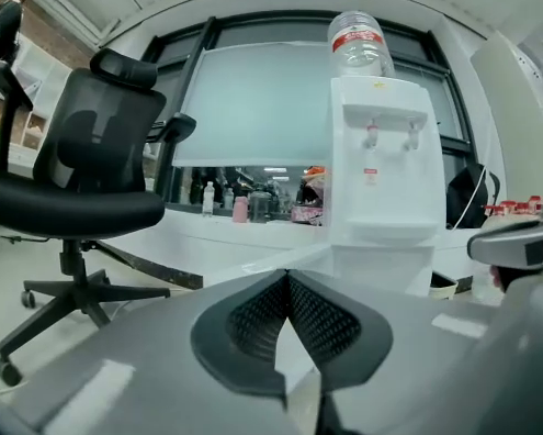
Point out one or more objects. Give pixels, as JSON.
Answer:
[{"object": "upturned water bottle", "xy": [359, 44]}]

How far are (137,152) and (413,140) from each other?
0.953m

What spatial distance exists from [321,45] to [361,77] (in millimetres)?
1317

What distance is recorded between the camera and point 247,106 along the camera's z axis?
1.091 metres

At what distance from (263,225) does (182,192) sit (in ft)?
2.999

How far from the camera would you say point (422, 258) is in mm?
339

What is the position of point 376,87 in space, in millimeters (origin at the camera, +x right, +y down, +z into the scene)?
(272, -330, 299)

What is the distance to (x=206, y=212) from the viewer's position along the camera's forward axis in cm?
101.6

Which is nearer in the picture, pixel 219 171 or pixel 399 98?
pixel 399 98

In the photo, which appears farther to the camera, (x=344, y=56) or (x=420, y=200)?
(x=344, y=56)

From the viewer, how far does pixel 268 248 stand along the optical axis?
2.496ft

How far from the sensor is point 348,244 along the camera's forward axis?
0.347 meters

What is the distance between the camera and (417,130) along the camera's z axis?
311 mm

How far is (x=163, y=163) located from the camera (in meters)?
0.482

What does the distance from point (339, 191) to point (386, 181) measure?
0.433 ft

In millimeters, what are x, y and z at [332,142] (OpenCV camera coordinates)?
(145, -176, 348)

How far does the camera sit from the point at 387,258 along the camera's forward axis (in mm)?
363

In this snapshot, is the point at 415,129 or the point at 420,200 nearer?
the point at 415,129
